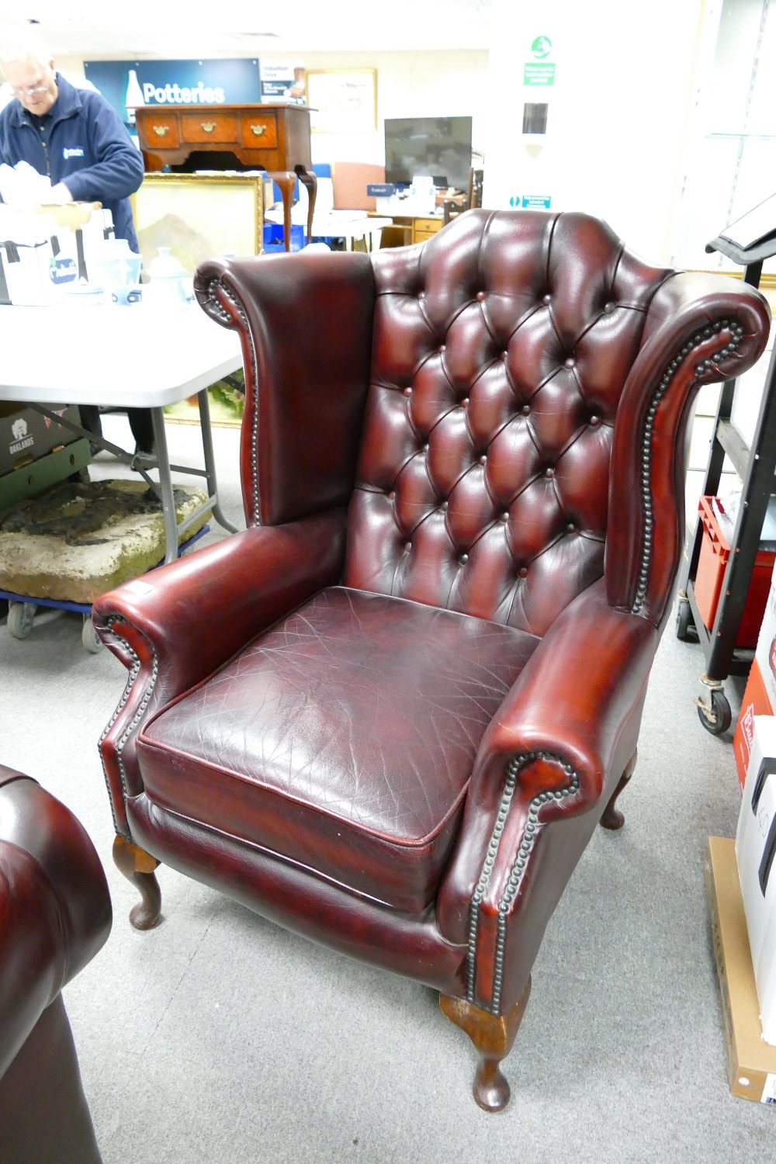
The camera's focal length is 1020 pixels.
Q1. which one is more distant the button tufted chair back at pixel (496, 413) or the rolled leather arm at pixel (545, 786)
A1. The button tufted chair back.

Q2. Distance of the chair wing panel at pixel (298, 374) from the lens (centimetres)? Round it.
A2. 164 cm from the camera.

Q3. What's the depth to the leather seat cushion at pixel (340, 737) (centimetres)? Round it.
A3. 136 cm, roughly.

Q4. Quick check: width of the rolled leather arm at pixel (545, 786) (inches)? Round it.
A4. My estimate is 6 in.

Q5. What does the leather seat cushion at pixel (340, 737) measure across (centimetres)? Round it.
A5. Looks like 56 cm.

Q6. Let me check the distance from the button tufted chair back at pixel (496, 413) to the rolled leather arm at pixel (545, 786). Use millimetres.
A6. Straight line: 709 mm.

